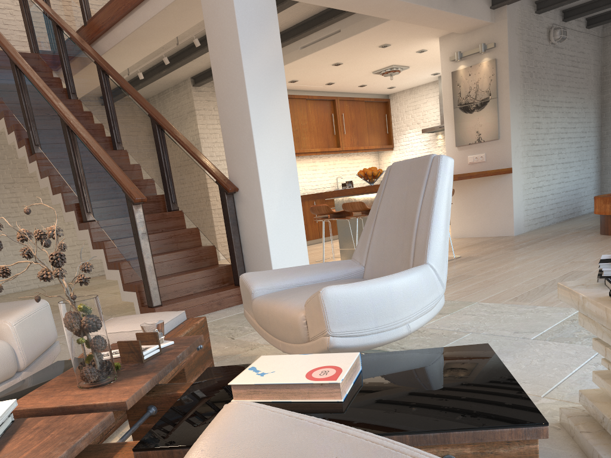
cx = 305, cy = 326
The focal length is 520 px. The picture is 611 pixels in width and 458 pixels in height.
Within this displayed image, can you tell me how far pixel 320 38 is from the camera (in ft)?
23.4

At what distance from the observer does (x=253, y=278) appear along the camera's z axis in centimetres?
275

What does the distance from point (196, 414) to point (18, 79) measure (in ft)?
17.7

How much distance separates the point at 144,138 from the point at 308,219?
15.1 ft

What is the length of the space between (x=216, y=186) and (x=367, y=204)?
2184mm

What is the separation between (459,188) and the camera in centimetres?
765

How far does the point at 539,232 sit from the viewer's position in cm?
720

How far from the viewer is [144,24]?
548cm

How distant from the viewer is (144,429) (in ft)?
5.82

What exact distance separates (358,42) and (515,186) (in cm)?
290

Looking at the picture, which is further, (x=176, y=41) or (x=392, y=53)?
(x=392, y=53)

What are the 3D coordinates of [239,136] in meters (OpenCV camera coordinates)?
(-0.57, -1.63, 4.48)

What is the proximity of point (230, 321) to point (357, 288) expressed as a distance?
230cm

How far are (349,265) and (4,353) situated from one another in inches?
70.8

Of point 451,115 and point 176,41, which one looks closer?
point 176,41

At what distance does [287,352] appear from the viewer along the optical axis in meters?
2.40

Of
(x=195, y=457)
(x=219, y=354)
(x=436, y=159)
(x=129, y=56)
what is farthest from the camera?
(x=129, y=56)

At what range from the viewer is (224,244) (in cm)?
497

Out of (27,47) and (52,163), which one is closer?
(52,163)

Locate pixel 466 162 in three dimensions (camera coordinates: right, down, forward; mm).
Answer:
(2317, -2347, 7468)

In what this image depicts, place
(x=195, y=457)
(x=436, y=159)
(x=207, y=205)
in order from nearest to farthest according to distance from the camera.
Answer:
(x=195, y=457) < (x=436, y=159) < (x=207, y=205)

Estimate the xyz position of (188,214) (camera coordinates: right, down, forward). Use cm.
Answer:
(-119, -114, 529)

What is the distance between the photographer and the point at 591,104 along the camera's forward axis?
28.3ft
